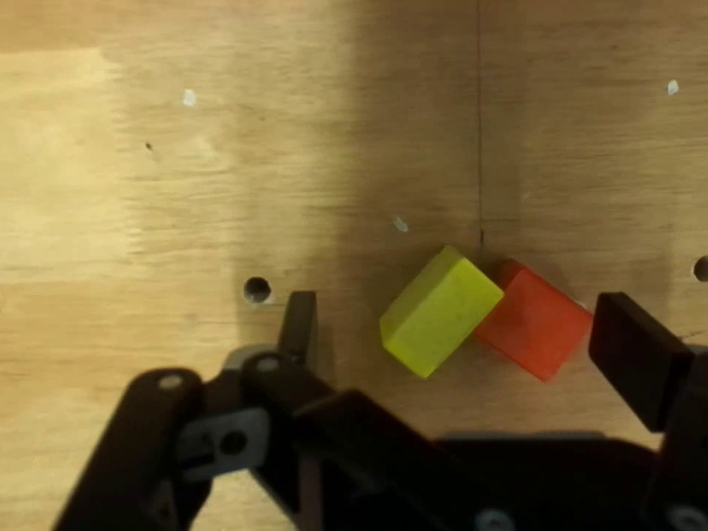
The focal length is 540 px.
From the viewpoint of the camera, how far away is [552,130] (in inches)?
7.15

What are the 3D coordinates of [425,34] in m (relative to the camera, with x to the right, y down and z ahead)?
(0.024, -0.076, 0.177)

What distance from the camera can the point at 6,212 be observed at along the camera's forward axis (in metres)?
0.189

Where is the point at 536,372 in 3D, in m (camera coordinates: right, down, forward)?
(0.061, 0.036, 0.179)

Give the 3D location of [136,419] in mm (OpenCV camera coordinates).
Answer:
(-38, 27, 96)

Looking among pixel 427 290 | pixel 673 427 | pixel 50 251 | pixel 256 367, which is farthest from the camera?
pixel 50 251

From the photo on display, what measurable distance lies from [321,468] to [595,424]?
0.145 m

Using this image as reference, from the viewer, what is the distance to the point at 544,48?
17.7 centimetres

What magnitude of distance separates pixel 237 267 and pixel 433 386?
0.273 feet

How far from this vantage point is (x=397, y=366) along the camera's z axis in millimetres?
197

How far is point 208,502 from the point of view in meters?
0.207

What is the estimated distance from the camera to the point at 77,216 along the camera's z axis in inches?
7.43

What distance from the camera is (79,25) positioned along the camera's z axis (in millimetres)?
178

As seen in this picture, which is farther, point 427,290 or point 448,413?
point 448,413

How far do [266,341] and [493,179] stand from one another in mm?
98

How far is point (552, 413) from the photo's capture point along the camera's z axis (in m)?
0.199

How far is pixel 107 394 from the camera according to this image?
199 millimetres

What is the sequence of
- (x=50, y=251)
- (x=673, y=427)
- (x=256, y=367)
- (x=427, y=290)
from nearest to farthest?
(x=673, y=427) < (x=256, y=367) < (x=427, y=290) < (x=50, y=251)

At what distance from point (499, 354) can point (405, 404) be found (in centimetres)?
3.9

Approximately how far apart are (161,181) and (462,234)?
105mm

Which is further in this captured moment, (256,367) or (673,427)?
(256,367)

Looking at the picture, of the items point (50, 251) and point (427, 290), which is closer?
point (427, 290)

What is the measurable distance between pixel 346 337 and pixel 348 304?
1.2 cm
